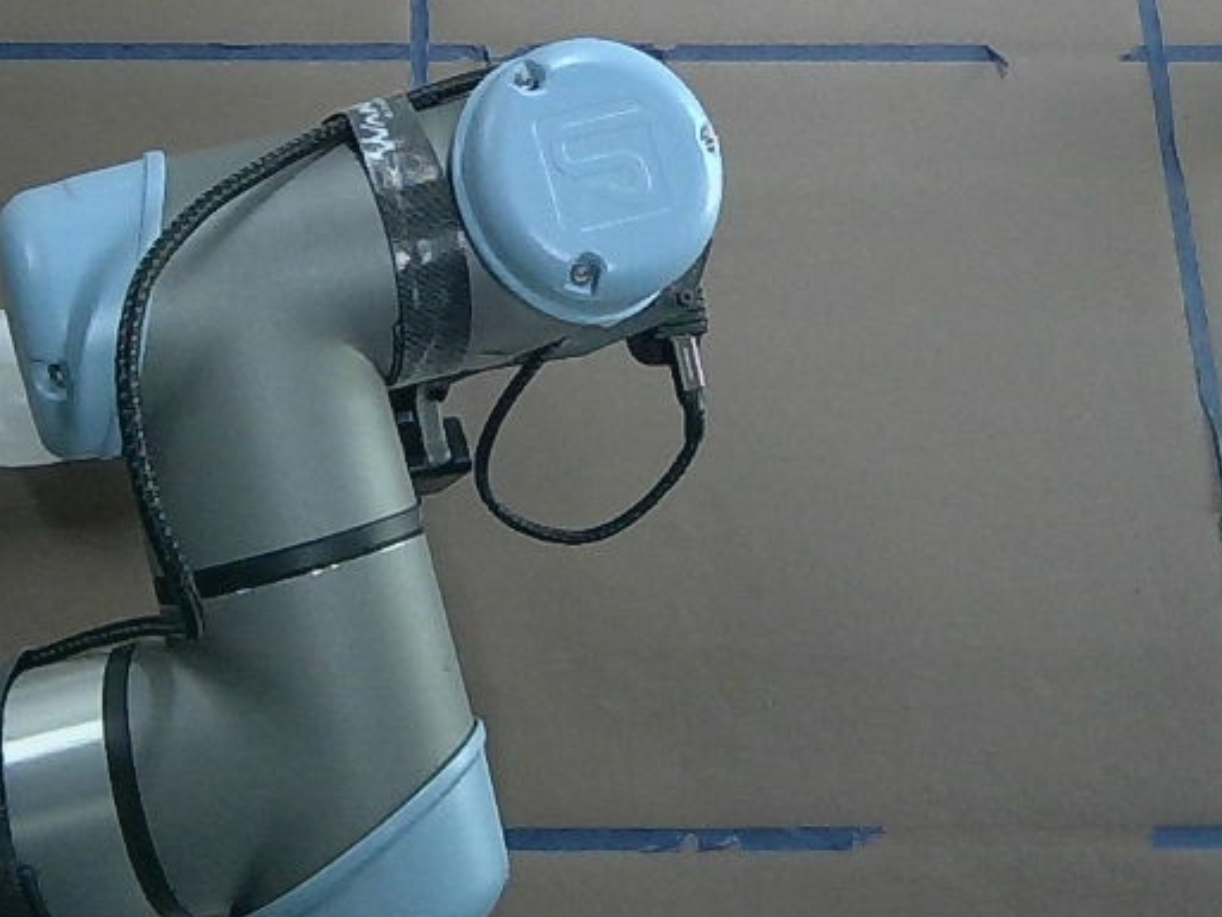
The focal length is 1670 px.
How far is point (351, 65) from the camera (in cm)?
89.4
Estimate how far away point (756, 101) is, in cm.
89.1
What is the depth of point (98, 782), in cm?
42.2
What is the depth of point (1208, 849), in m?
0.758
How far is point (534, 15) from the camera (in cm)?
90.3
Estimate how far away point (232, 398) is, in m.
0.428
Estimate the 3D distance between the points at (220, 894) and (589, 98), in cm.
22.9
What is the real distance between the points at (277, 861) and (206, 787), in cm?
2.7
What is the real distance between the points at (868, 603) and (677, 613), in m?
0.091
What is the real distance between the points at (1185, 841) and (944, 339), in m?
0.255
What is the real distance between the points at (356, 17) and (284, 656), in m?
0.533
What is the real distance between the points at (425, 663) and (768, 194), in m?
0.485
